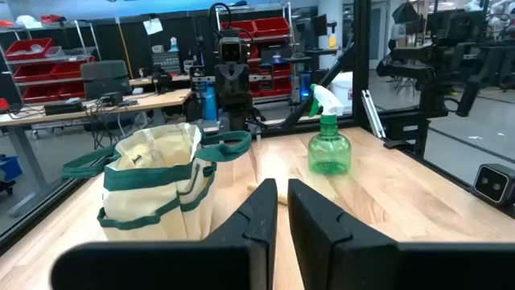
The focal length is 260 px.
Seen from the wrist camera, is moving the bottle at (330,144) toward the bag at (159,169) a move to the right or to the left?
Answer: left
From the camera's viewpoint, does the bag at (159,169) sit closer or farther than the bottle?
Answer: closer
